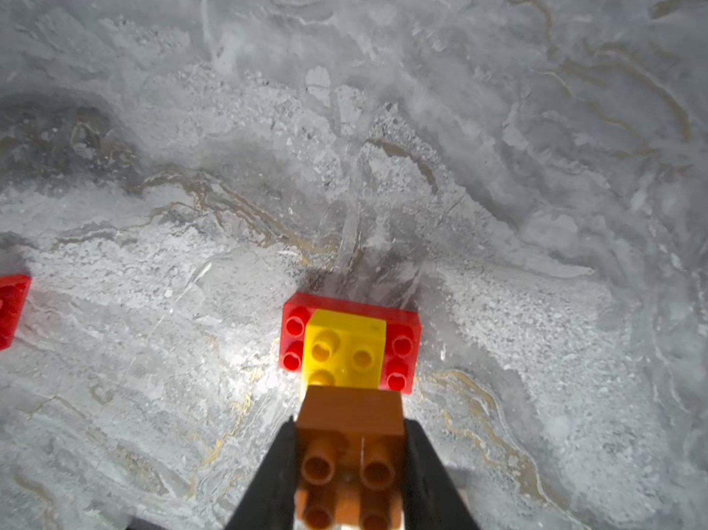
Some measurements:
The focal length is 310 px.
Looking down the gripper's axis, the fingertips are behind the small yellow plastic brick near (343, 339) by four centimetres.
Going by the hand-eye camera, the hand must shift toward the small orange lego brick near (349, 424) up.
